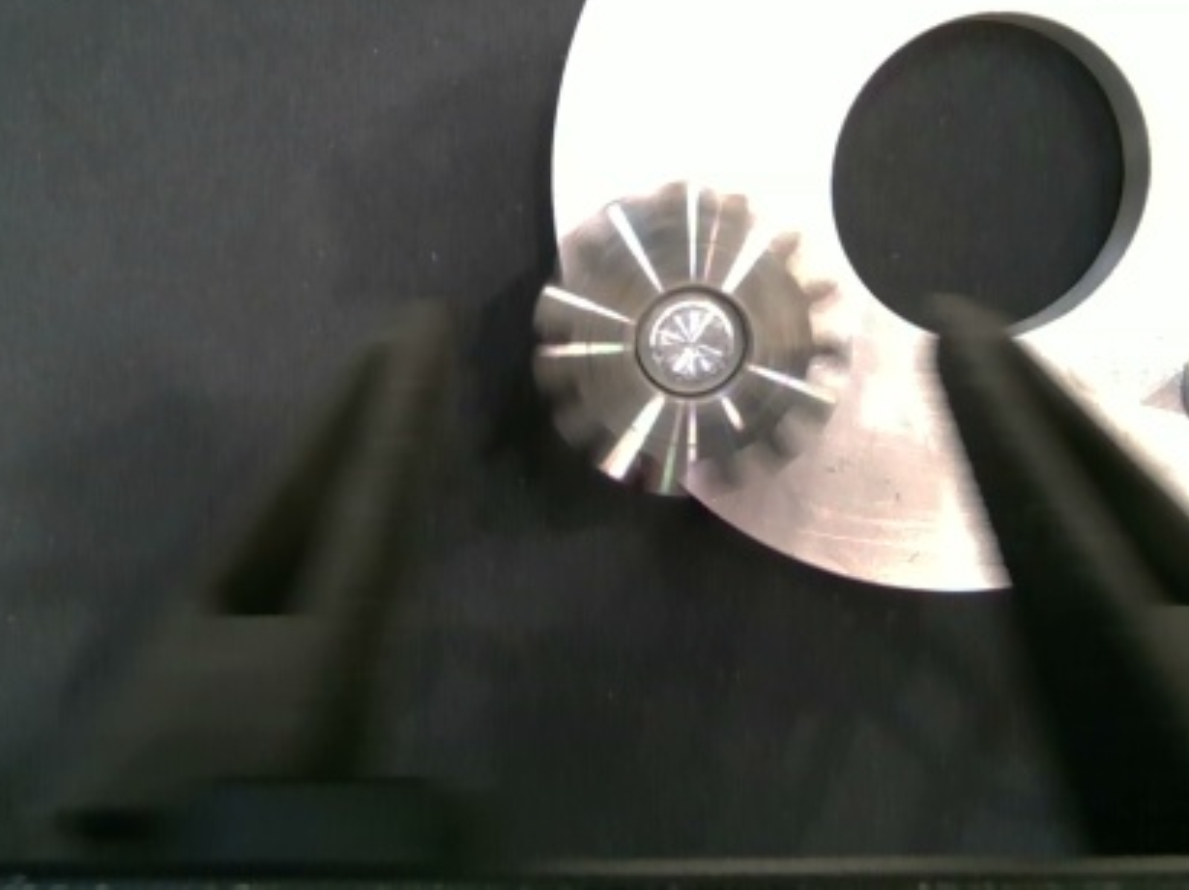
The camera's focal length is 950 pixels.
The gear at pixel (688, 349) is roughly 3.8 cm across.
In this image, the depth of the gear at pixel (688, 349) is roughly 11.5 cm.
